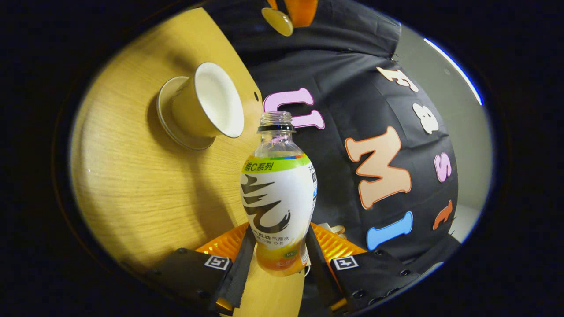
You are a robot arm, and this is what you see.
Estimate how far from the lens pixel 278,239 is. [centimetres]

9.6 cm.

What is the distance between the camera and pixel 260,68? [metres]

0.769 m.

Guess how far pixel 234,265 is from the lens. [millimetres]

61 mm.

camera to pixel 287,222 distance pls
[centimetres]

9.1 cm.

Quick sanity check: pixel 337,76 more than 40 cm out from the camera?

Yes.

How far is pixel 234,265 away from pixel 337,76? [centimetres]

98.9 cm.

